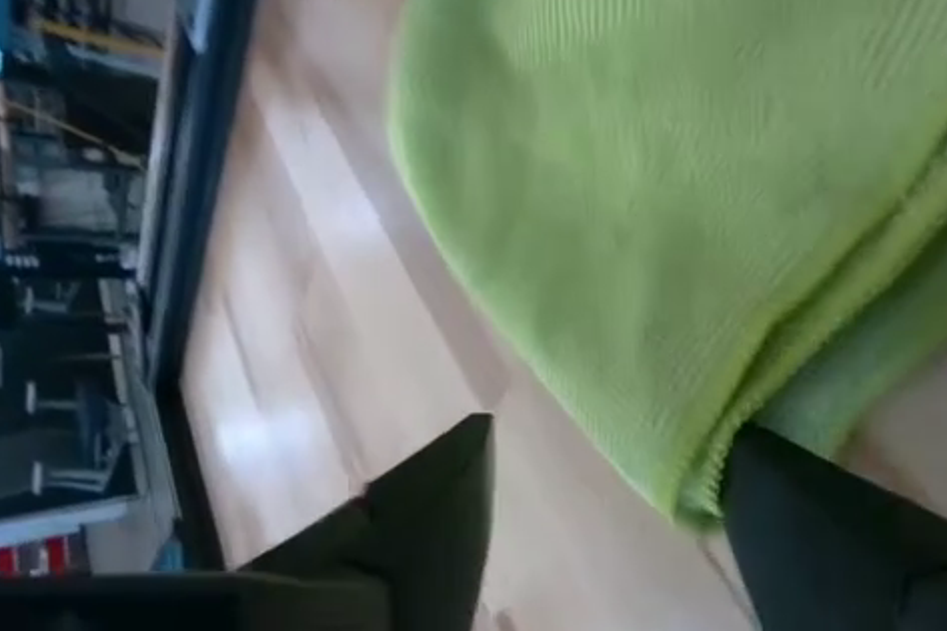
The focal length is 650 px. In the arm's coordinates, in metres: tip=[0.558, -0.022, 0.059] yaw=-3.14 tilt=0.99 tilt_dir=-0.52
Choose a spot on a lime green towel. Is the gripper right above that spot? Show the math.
Lime green towel: pixel (697, 135)
Going straight down, the gripper lands at: (663, 437)
Error right in the picture ≈ 0.006 m
Error up in the picture ≈ 0.056 m
Picture right, in the arm's axes = (cos(yaw), sin(yaw)) = (cos(-3.14), sin(-3.14)) = (-1.000, -0.002)
Picture up, in the arm's axes = (-sin(yaw), cos(yaw)) = (0.002, -1.000)
Move = error right · picture right + error up · picture up = 0.006 · (-1.000, -0.002) + 0.056 · (0.002, -1.000) = (-0.006, -0.056) m
New position = tip + move = (0.558, -0.022) + (-0.006, -0.056) = (0.552, -0.078) m
Length of the move = √((-0.006)² + (-0.056)²) = 0.056 m
Lined up (within 0.02 m)? 0.056 ≥ 0.02, so no
